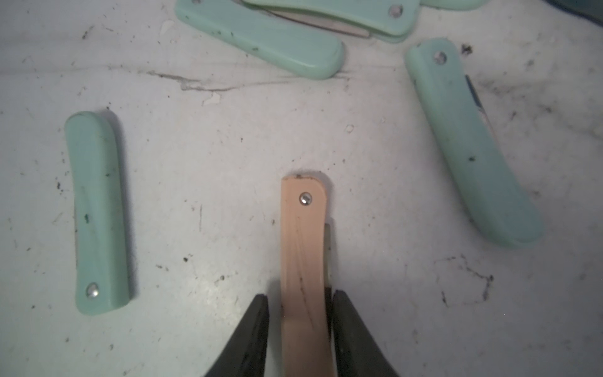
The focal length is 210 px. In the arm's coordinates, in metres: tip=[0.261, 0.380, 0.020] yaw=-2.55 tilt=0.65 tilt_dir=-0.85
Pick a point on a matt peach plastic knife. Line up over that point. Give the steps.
Matt peach plastic knife: at (303, 254)
Spot straight below the gripper: (298, 305)
Gap right in the image: about 0.002 m
Gap up in the image: about 0.021 m
Image right, in the arm's axes = (cos(yaw), sin(yaw)) = (cos(-2.55), sin(-2.55)) = (-0.830, -0.558)
Image up, in the arm's axes = (-sin(yaw), cos(yaw)) = (0.558, -0.830)
Move = gap right * image right + gap up * image up = 0.002 * (-0.830, -0.558) + 0.021 * (0.558, -0.830) = (0.010, -0.019) m
Target = tip + move = (0.261, 0.380) + (0.010, -0.019) = (0.271, 0.361) m
Length of the move = sqrt(0.010^2 + (-0.019)^2) = 0.021 m
Already lined up (within 0.02 m)? 0.021 >= 0.02, so no
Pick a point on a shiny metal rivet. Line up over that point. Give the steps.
Shiny metal rivet: at (306, 199)
Spot straight below the gripper: (298, 305)
Gap right in the image: about 0.003 m
Gap up in the image: about 0.045 m
Image right, in the arm's axes = (cos(yaw), sin(yaw)) = (cos(-2.55), sin(-2.55)) = (-0.830, -0.558)
Image up, in the arm's axes = (-sin(yaw), cos(yaw)) = (0.558, -0.830)
Move = gap right * image right + gap up * image up = 0.003 * (-0.830, -0.558) + 0.045 * (0.558, -0.830) = (0.023, -0.039) m
Target = tip + move = (0.261, 0.380) + (0.023, -0.039) = (0.284, 0.341) m
Length of the move = sqrt(0.023^2 + (-0.039)^2) = 0.045 m
Already lined up (within 0.02 m)? 0.045 >= 0.02, so no
